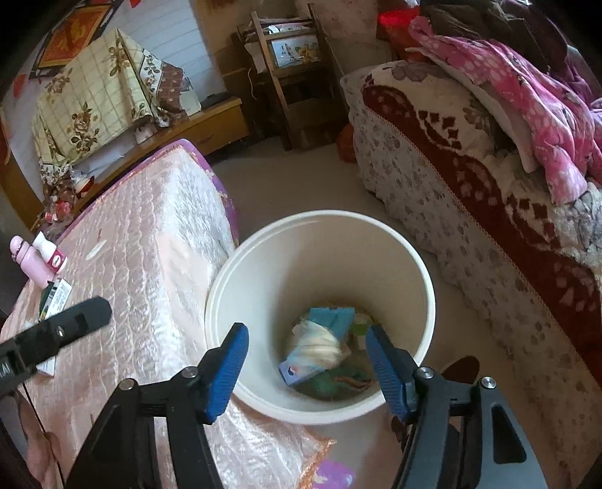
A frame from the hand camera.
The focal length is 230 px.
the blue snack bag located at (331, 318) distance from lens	413 mm
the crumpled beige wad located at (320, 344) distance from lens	370 mm
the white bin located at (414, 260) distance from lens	241 mm
